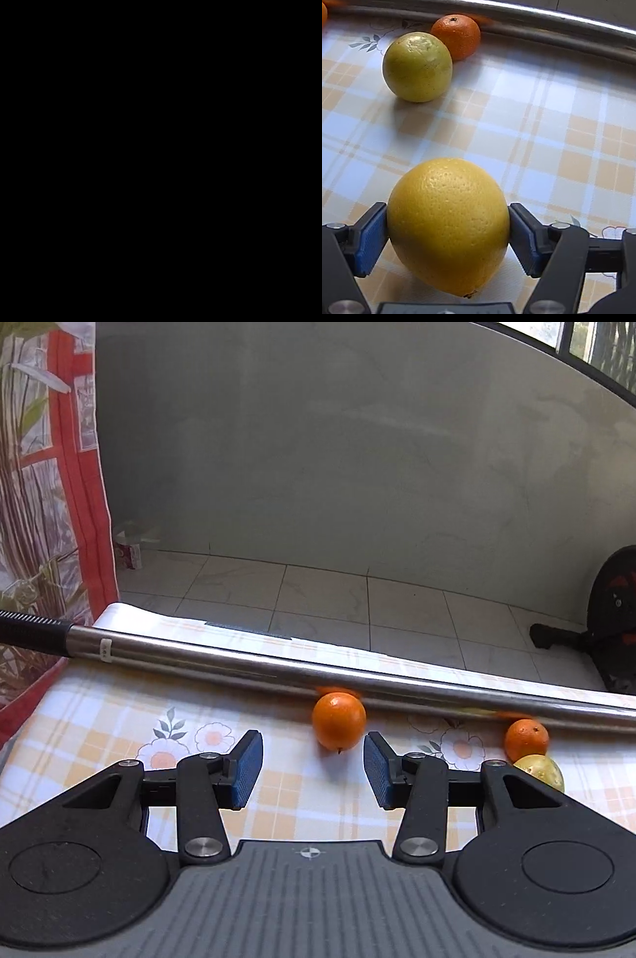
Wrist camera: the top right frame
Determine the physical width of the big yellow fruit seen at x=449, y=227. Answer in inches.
1.9 inches
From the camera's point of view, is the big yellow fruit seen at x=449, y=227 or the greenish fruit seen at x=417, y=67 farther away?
the greenish fruit
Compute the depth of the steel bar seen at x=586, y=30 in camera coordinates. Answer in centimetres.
23.8 centimetres
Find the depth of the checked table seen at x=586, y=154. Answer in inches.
7.8 inches
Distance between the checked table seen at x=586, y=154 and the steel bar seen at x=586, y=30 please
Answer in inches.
3.9 inches
